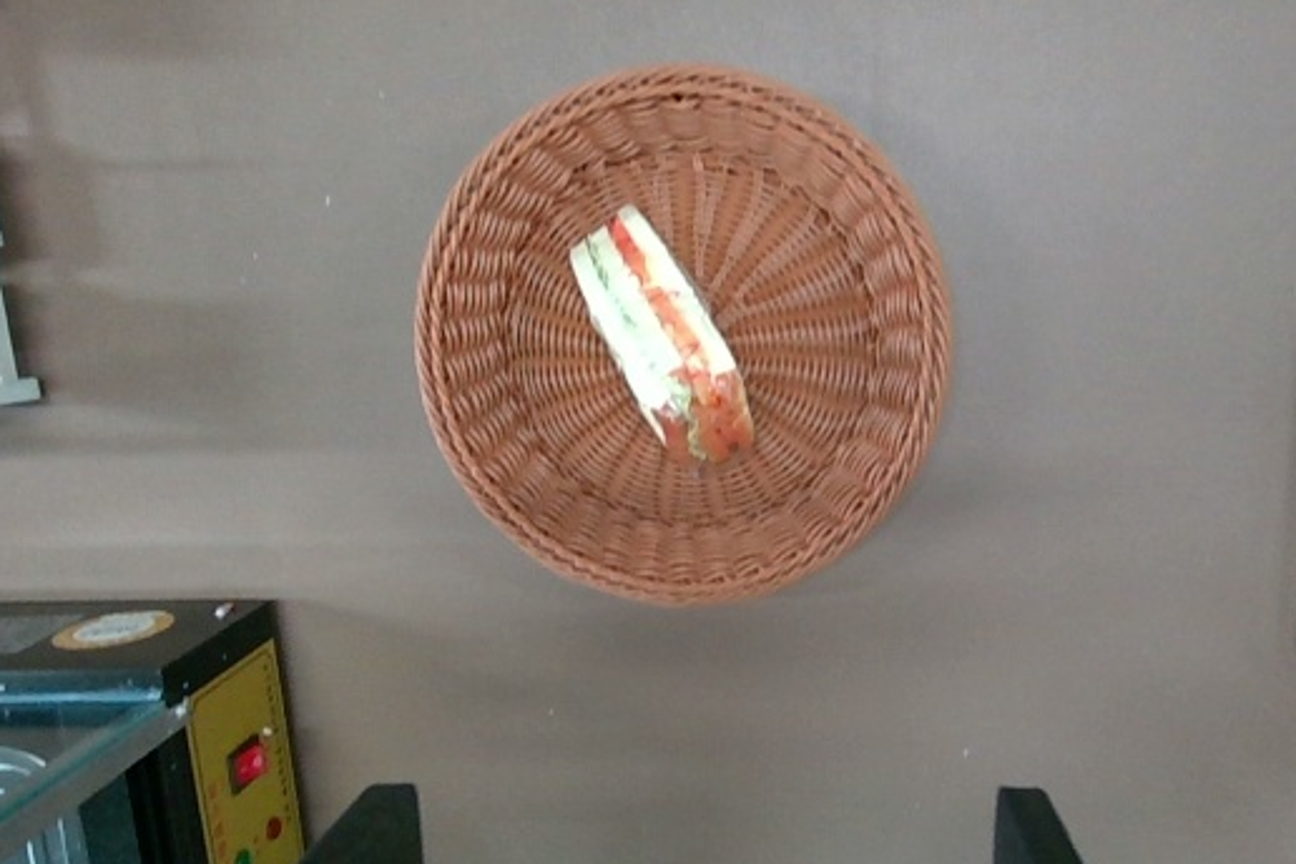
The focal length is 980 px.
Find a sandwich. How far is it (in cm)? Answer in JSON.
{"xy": [659, 337], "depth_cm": 48.2}
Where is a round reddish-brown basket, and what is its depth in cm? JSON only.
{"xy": [480, 380], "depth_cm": 56.5}
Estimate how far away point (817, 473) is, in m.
0.59
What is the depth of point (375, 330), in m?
0.59
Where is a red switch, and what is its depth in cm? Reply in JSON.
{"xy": [249, 762], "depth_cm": 58.6}
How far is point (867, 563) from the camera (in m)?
0.62
